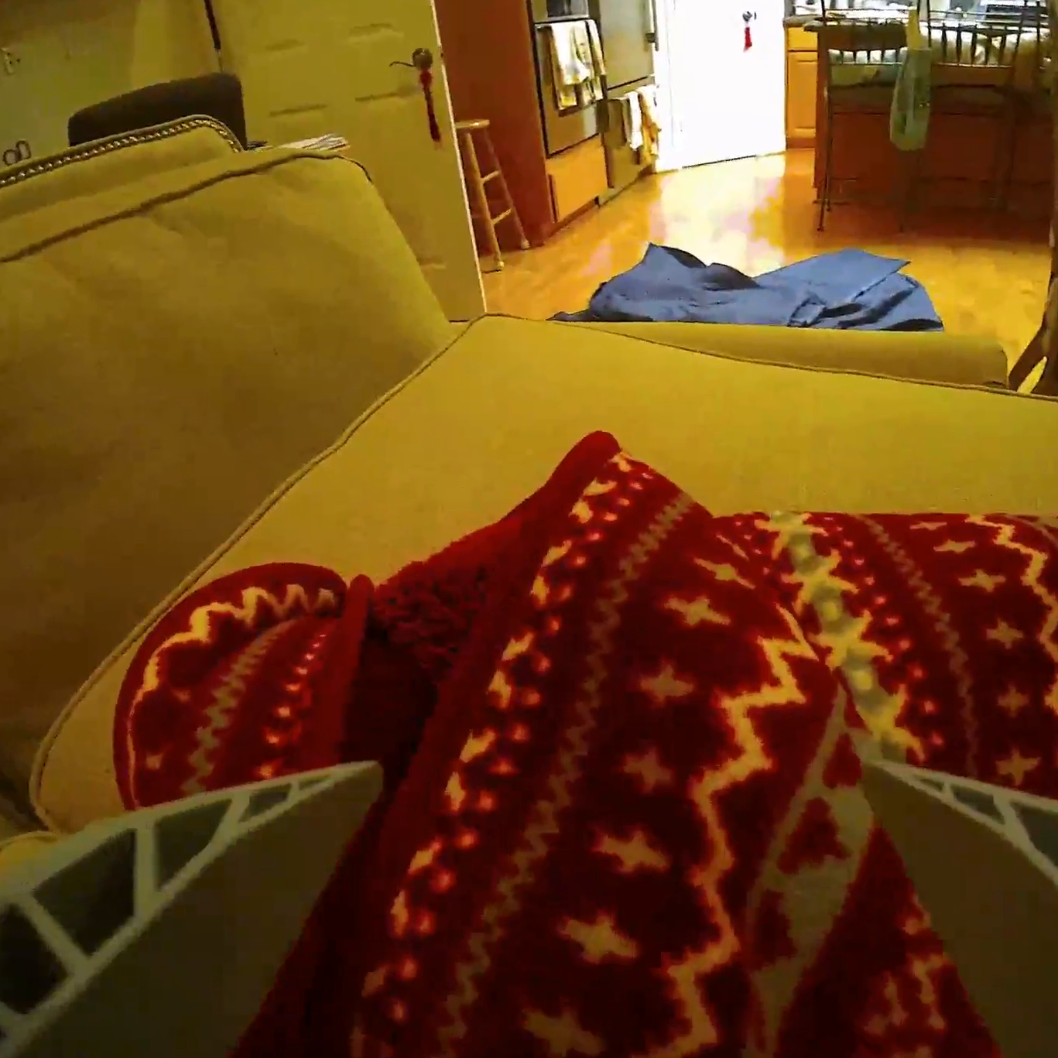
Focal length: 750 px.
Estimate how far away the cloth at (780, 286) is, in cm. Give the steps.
Actual size ≈ 115.7 cm
Opposite edges: (607, 281), (926, 291)
Size in the image = √((926 - 607)² + (291 - 281)²) = 319 px
Depth = focal length × actual size / size in the image = 750 × 115.7 / 319 = 272.0 cm
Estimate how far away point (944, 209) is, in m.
3.42
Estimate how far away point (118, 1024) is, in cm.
5.8
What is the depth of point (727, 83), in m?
4.68
